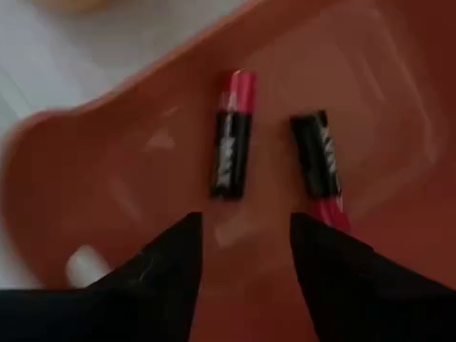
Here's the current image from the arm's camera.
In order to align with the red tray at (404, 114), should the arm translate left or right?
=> Right.
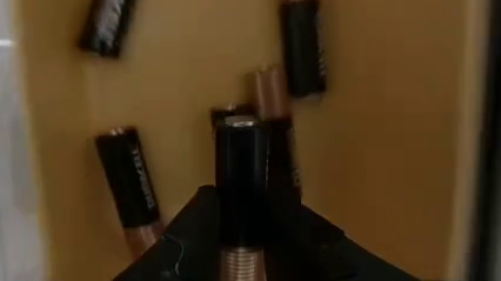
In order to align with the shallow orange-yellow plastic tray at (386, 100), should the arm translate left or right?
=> Right.
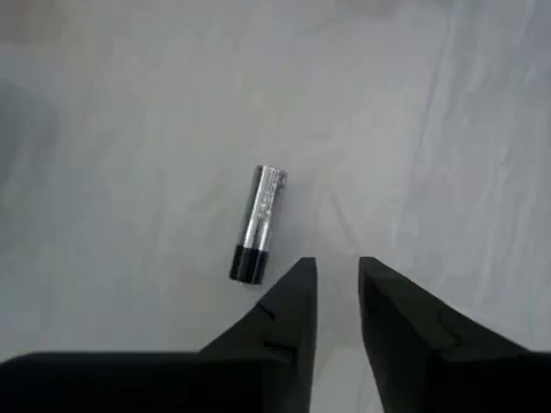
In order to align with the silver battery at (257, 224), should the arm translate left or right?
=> Left.
